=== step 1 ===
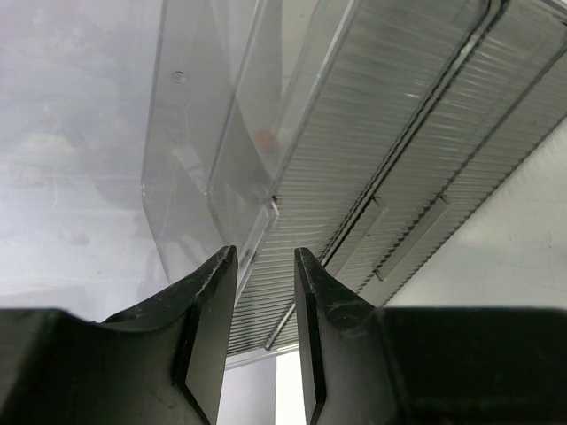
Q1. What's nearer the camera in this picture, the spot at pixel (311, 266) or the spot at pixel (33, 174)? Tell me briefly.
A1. Should be the spot at pixel (311, 266).

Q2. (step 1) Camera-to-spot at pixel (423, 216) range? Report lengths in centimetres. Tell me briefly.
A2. 18.8 cm.

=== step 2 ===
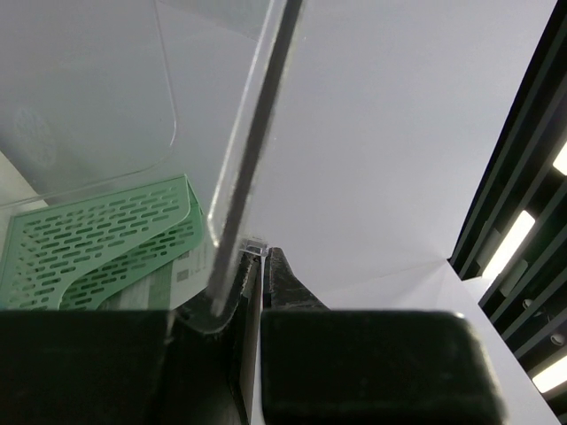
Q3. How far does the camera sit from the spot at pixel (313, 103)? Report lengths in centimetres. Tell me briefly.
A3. Looks like 61.7 cm.

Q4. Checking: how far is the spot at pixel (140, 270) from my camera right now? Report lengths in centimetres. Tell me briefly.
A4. Maybe 55.2 cm.

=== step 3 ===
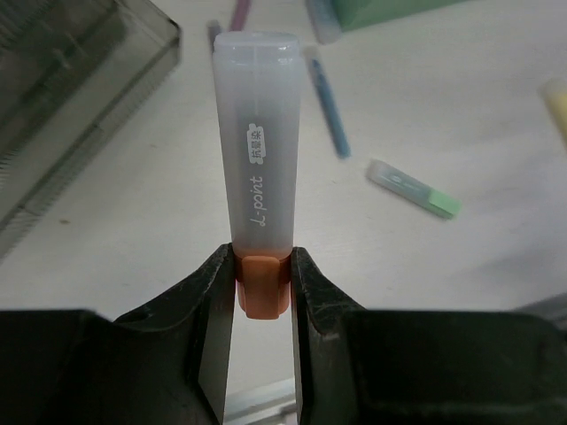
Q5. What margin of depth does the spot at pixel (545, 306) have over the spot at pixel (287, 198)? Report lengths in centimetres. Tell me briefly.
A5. Approximately 33.7 cm.

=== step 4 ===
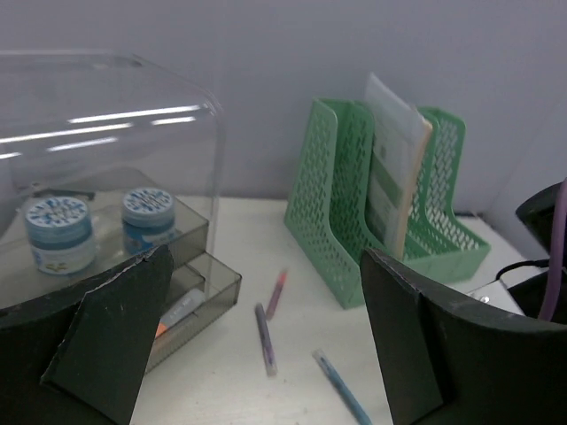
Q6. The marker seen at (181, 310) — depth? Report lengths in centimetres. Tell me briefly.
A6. Around 44.3 cm.

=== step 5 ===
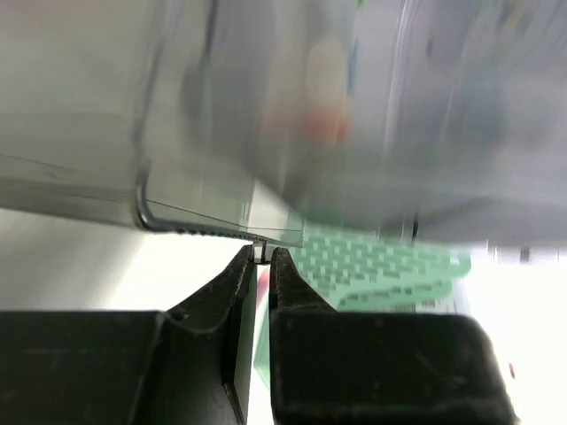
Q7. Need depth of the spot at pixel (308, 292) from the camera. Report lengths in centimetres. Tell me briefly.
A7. Roughly 9.3 cm from the viewpoint.

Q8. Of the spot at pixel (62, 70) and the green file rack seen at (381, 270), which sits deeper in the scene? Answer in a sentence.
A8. My answer is the green file rack seen at (381, 270).

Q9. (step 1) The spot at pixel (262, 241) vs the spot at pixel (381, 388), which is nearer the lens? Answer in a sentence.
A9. The spot at pixel (381, 388) sits closer.

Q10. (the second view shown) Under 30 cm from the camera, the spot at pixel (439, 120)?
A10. No.

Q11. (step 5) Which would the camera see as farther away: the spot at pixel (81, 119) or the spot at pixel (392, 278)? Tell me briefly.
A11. Probably the spot at pixel (392, 278).

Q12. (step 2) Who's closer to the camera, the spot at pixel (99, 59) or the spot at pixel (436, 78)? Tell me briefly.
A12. the spot at pixel (99, 59)

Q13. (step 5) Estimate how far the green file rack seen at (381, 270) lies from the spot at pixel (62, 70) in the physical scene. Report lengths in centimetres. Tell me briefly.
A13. Best guess: 46.6 cm.

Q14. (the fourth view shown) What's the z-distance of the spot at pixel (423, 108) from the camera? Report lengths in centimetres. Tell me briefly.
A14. Around 73.7 cm.

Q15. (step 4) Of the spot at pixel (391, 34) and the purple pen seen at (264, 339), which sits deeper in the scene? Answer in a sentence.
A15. I'd go with the spot at pixel (391, 34).

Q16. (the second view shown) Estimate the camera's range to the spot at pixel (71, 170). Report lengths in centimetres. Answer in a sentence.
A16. I'd say 60.3 cm.

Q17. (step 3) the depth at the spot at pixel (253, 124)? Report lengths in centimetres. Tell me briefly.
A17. 10.3 cm from the camera.

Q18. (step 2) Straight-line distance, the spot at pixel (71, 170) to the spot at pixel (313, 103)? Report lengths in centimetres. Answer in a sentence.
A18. I get 44.1 cm.

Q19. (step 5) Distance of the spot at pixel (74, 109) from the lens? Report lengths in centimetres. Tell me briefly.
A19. About 9.6 cm.

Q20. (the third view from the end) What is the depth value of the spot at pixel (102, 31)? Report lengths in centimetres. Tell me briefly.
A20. About 29.9 cm from the camera.

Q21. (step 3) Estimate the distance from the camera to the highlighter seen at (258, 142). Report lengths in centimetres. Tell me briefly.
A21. Estimated at 10.6 cm.

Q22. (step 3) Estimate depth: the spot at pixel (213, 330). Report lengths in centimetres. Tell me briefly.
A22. Close to 9.1 cm.

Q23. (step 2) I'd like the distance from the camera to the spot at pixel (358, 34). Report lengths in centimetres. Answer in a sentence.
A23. That's 54.4 cm.

